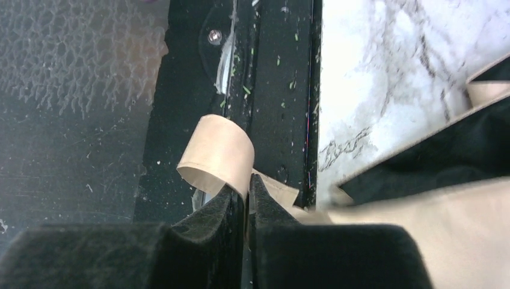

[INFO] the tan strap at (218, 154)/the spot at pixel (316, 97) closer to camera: The tan strap at (218, 154)
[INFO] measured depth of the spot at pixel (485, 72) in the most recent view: 0.156 metres
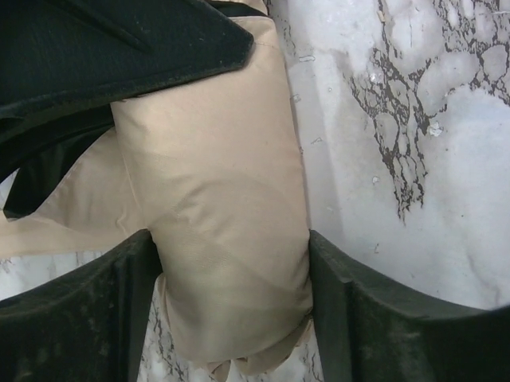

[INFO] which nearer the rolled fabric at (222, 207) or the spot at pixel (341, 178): The rolled fabric at (222, 207)
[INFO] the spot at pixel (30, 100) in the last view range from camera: 0.085 metres
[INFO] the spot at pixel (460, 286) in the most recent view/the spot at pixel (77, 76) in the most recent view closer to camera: The spot at pixel (77, 76) in the most recent view
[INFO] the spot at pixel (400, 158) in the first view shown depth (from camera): 0.156 metres
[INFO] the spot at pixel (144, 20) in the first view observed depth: 0.232 metres
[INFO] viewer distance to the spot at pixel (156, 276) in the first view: 0.030 metres
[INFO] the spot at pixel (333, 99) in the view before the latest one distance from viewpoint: 0.178 metres
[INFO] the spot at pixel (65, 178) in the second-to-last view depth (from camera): 0.214 metres
